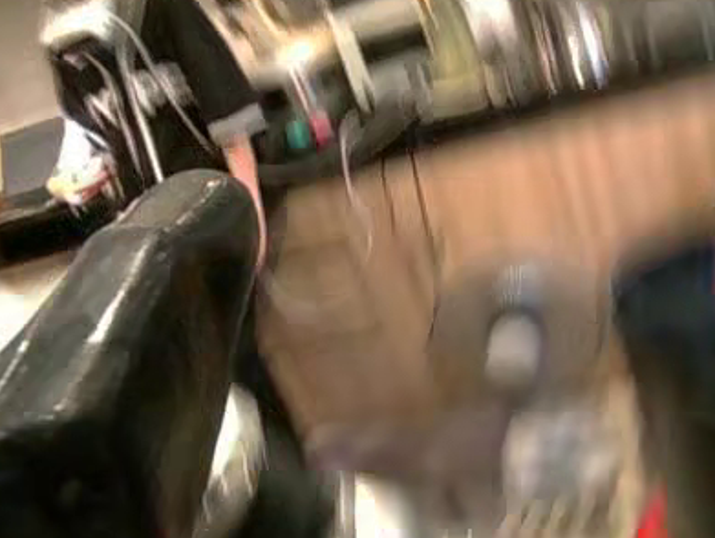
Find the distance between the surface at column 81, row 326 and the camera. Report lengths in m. 0.067 m
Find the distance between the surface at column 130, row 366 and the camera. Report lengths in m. 0.065 m
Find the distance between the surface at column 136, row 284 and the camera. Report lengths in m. 0.070 m
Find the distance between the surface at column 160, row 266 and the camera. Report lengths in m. 0.072 m
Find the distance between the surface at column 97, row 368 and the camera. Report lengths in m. 0.064 m
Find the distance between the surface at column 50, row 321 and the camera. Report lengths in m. 0.069 m
